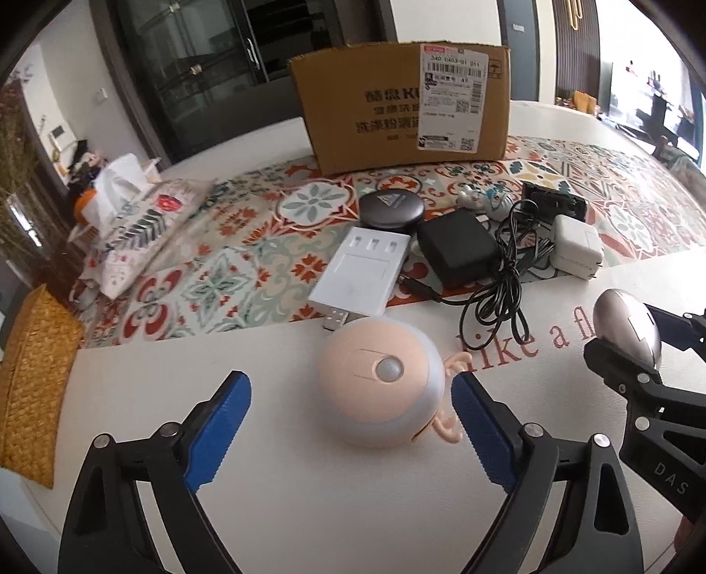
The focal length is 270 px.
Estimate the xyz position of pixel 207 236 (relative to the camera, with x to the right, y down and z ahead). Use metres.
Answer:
(-0.175, -0.063, 0.293)

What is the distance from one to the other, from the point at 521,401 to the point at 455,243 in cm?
10.9

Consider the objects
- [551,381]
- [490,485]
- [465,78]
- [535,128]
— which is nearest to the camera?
[490,485]

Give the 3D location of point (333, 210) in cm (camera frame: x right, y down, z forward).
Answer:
(-2.0, -7.7, 26.8)

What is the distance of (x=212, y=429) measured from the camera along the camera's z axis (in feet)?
0.240

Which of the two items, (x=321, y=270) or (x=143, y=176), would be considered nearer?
(x=321, y=270)

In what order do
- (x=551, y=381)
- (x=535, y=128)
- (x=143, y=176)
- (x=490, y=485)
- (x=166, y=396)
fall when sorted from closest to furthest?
1. (x=490, y=485)
2. (x=551, y=381)
3. (x=166, y=396)
4. (x=143, y=176)
5. (x=535, y=128)

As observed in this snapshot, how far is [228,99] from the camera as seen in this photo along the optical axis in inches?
22.89

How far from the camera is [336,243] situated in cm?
23.4

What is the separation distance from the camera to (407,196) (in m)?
0.215

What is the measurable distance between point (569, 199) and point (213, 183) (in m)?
0.437

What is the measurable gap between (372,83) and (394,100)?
0.098 ft

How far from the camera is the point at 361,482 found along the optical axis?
117 mm

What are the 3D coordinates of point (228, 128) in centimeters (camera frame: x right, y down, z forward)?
(-34.9, -45.1, 61.9)

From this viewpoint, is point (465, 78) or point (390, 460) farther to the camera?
point (465, 78)

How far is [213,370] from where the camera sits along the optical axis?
0.574 ft

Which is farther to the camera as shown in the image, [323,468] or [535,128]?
[535,128]

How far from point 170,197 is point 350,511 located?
39.5 cm

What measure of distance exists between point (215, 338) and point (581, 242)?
11.60 inches

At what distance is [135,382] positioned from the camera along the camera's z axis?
0.179 metres

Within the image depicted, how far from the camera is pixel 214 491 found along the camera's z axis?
0.119 metres

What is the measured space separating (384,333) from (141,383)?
0.217 metres

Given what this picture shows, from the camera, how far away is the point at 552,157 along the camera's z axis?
0.961ft
